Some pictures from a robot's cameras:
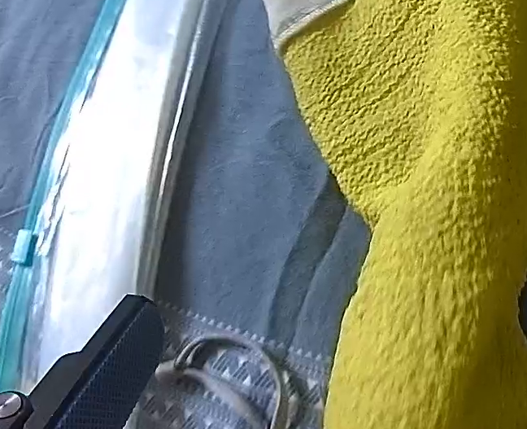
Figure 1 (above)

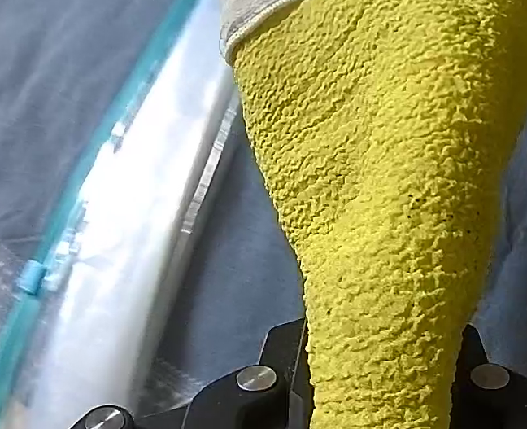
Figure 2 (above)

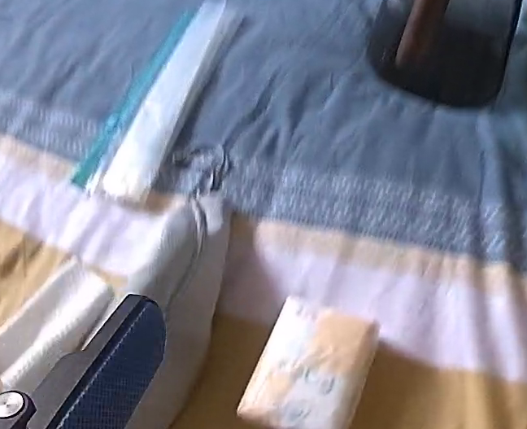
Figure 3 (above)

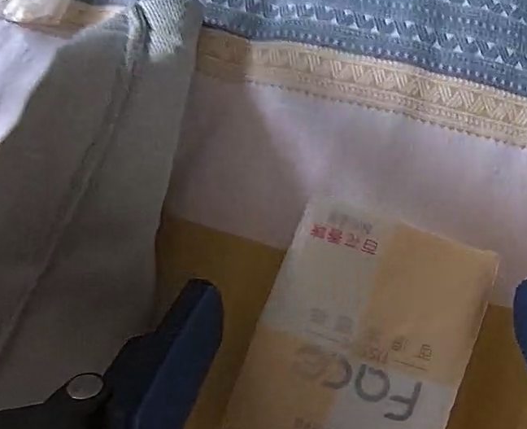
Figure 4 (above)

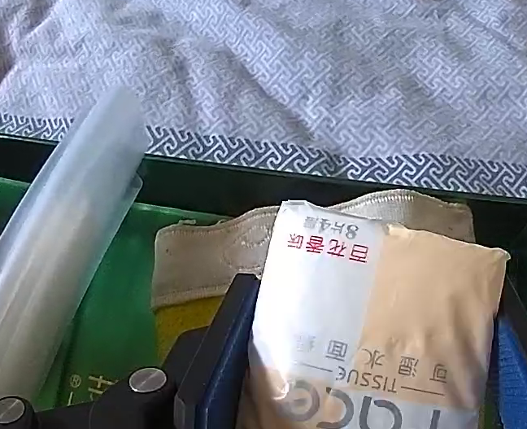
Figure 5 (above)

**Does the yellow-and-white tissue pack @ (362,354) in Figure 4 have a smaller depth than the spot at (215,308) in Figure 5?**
yes

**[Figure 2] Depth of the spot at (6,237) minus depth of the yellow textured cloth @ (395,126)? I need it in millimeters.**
139 millimetres

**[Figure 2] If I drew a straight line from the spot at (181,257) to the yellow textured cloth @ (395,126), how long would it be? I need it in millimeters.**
132 millimetres

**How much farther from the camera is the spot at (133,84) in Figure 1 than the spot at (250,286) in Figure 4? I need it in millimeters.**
53 millimetres

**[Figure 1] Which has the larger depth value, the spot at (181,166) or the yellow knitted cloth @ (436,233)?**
the spot at (181,166)

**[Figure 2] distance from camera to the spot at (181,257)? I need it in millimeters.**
199 millimetres

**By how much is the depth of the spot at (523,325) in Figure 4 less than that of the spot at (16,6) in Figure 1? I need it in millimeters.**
165 millimetres

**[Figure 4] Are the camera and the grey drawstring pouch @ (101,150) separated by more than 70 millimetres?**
yes

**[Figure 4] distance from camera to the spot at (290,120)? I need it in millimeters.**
171 millimetres

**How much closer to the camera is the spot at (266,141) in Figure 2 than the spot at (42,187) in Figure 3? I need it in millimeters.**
323 millimetres

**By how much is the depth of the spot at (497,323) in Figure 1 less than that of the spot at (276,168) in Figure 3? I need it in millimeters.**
310 millimetres

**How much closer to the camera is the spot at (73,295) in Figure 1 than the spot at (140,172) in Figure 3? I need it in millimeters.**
246 millimetres

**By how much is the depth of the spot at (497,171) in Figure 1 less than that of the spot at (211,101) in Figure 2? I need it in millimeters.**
126 millimetres

